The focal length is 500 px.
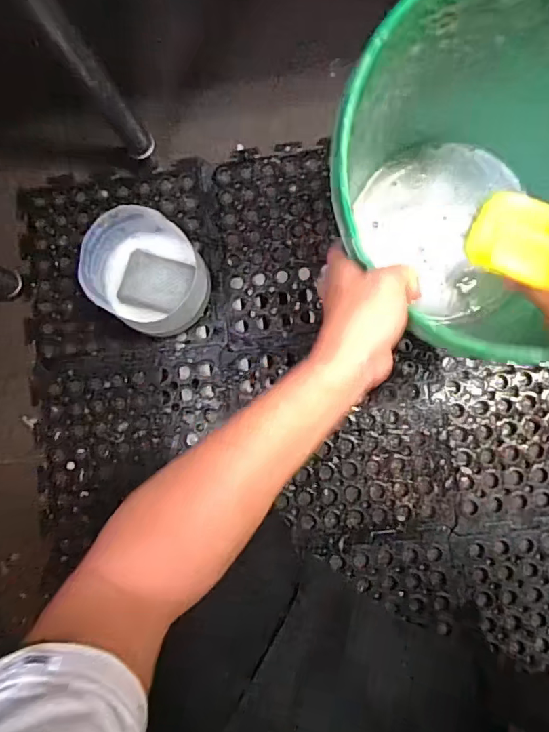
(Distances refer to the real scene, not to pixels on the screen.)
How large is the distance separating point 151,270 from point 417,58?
0.391 m

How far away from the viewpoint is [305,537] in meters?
0.708

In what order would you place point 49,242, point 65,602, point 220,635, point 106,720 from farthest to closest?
1. point 49,242
2. point 220,635
3. point 65,602
4. point 106,720

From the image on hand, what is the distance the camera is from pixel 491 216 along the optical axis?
39.5 cm

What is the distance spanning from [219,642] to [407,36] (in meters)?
0.512

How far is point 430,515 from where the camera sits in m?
0.702

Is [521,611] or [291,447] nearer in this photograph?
[291,447]

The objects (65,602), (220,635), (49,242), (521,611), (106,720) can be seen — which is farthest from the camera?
(49,242)

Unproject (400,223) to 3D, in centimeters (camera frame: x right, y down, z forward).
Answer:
(17.9, -20.4, 71.3)

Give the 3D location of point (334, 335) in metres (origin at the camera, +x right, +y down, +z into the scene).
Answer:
(0.044, -0.022, 0.364)

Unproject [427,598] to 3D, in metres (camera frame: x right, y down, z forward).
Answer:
(0.212, 0.321, 0.693)

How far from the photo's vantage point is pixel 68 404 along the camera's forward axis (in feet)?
2.439

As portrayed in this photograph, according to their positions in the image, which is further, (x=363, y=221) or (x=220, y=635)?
(x=363, y=221)

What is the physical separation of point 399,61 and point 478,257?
199 millimetres

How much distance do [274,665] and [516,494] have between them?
1.476 ft

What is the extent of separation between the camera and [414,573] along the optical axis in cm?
69.8

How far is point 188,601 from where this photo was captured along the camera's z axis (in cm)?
34.6

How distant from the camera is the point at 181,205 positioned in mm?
771

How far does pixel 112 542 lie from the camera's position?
33.3 centimetres

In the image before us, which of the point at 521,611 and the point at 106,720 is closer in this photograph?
the point at 106,720

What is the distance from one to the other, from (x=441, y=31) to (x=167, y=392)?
545 millimetres

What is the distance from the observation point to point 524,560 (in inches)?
27.13

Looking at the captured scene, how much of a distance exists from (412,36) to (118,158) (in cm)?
57.8
